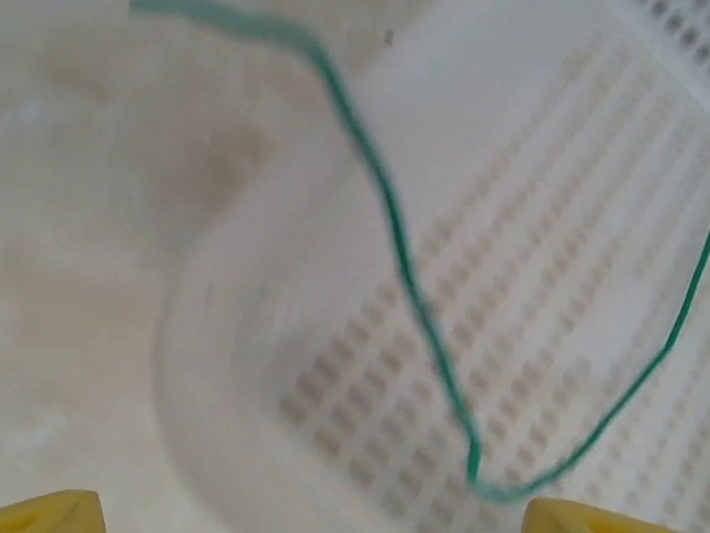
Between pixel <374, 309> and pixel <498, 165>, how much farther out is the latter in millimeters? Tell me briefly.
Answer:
Pixel <498, 165> is farther from the camera than pixel <374, 309> by 43mm.
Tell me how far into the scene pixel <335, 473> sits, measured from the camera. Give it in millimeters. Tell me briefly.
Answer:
From the viewpoint of this photo, pixel <335, 473> is 220mm away.
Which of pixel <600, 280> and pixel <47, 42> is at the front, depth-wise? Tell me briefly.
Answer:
Checking pixel <600, 280> against pixel <47, 42>, the one with less depth is pixel <47, 42>.
